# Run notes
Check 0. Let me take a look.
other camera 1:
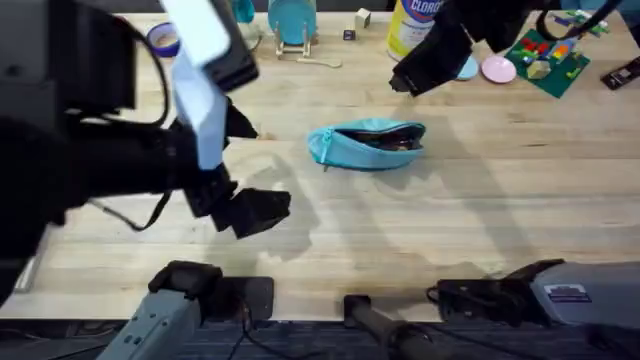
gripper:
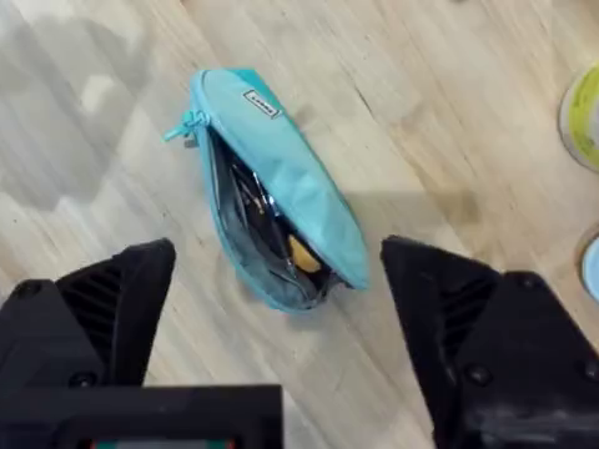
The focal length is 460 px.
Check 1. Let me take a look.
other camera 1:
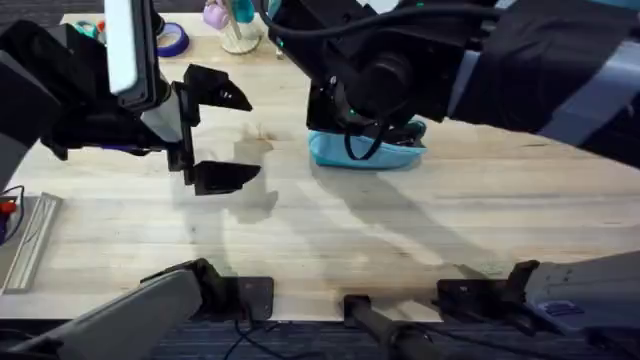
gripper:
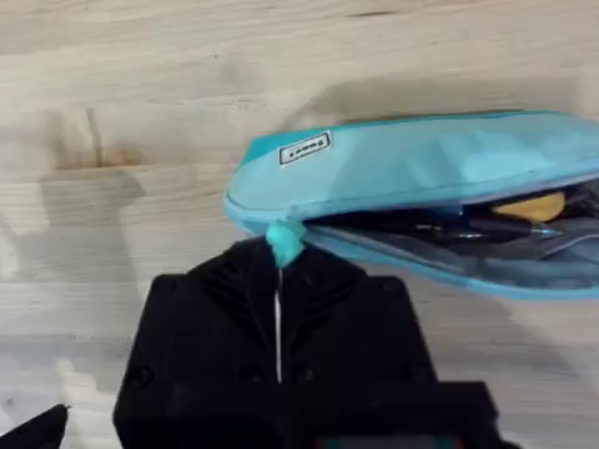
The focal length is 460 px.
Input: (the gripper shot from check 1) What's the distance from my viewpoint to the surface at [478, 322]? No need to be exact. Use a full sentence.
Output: The photo places the surface at [478, 322] at a depth of 33 cm.
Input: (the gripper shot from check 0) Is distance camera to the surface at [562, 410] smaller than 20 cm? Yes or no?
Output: yes
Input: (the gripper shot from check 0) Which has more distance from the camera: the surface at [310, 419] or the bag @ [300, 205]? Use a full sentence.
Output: Of the two, the bag @ [300, 205] and the surface at [310, 419], the farther is the surface at [310, 419].
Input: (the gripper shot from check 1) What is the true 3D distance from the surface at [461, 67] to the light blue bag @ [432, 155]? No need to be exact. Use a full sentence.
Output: The direct distance between the surface at [461, 67] and the light blue bag @ [432, 155] works out to 10 cm.
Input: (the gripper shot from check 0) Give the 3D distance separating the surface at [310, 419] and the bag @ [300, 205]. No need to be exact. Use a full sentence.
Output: In the real scene, the surface at [310, 419] and the bag @ [300, 205] are separated by 24 cm, point to point.
